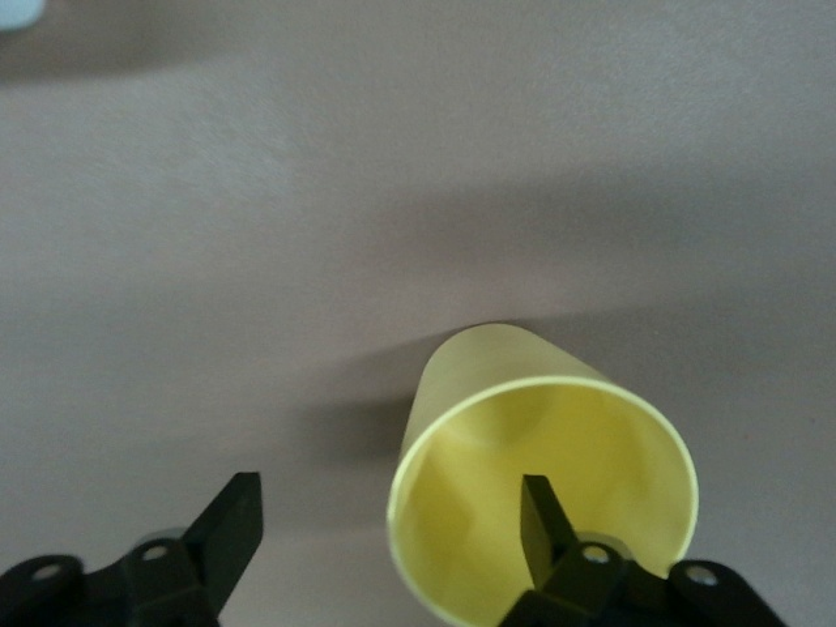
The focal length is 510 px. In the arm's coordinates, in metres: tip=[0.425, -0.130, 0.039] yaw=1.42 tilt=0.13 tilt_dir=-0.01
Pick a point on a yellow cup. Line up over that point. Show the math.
Yellow cup: pixel (523, 418)
Going straight down, the gripper lands at: (395, 444)
Gap right in the picture ~ 0.053 m
Gap up in the picture ~ 0.012 m
Picture right, in the arm's axes = (cos(yaw), sin(yaw)) = (cos(1.42), sin(1.42)) = (0.150, 0.989)
Picture up, in the arm's axes = (-sin(yaw), cos(yaw)) = (-0.989, 0.150)
Move = gap right * picture right + gap up * picture up = 0.053 * (0.150, 0.989) + 0.012 * (-0.989, 0.150) = (-0.004, 0.054) m
New position = tip + move = (0.425, -0.130) + (-0.004, 0.054) = (0.421, -0.076) m
Length of the move = sqrt((-0.004)**2 + 0.054**2) = 0.054 m
Lined up before moving (within 0.02 m)? 0.054 >= 0.02, so no
